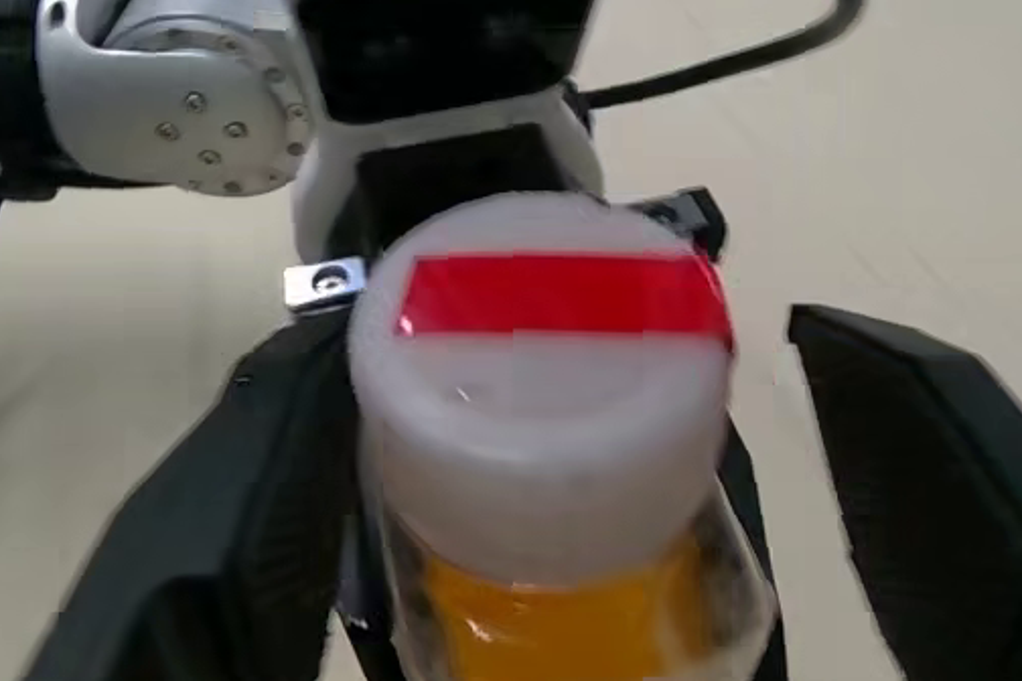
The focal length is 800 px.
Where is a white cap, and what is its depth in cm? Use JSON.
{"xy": [542, 335], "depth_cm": 7.8}
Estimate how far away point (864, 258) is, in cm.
32.7
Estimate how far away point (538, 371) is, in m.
0.07
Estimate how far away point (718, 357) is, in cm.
7.6
